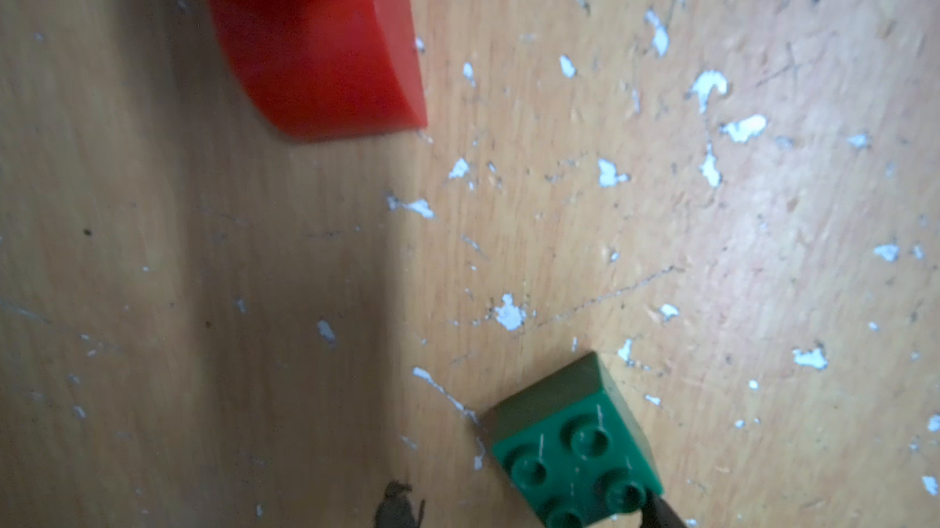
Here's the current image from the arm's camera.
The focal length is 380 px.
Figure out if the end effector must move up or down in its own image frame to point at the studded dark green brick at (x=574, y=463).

up

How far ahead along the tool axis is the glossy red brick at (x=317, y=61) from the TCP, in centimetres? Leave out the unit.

1.8

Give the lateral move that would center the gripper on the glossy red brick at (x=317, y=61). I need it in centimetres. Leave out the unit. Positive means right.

-3.7

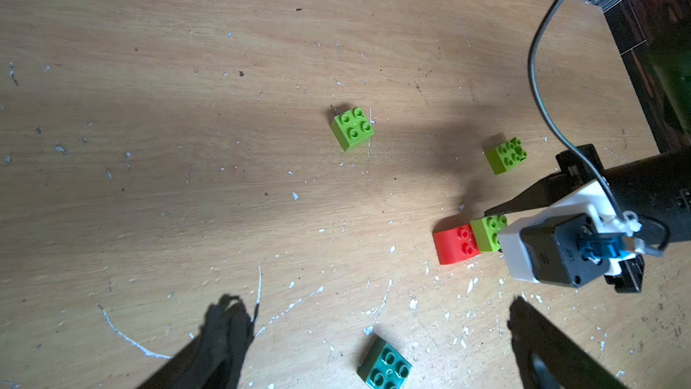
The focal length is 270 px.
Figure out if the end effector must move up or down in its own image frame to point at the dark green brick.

down

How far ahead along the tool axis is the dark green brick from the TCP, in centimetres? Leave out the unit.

6.5

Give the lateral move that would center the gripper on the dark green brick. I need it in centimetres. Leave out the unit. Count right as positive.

0.8

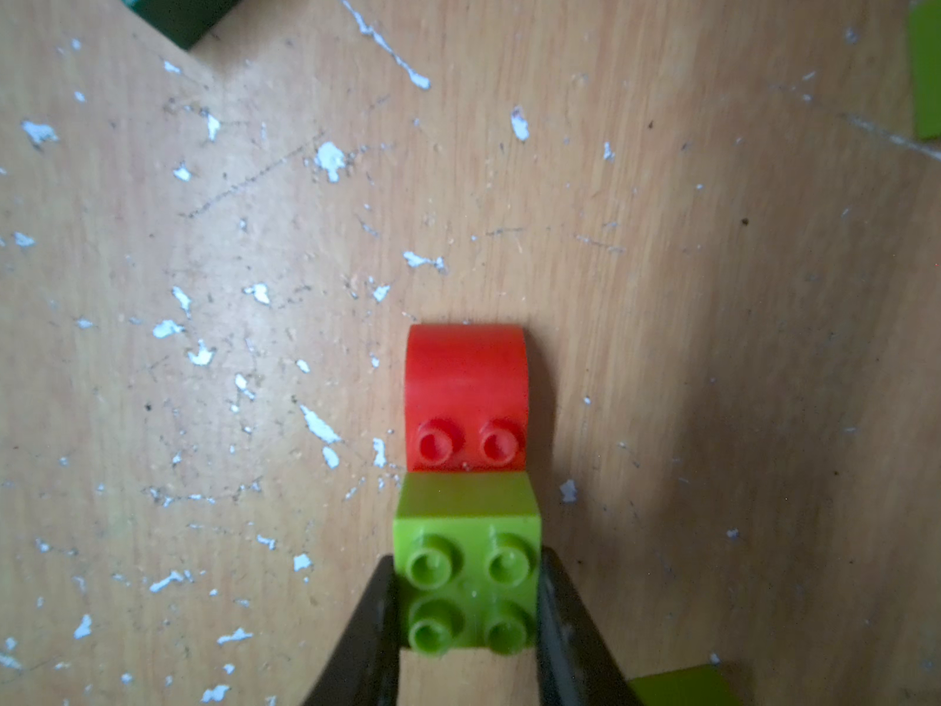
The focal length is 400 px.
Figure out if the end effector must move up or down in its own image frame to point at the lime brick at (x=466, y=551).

up

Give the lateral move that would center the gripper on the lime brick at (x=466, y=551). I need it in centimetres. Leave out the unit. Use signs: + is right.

0.2

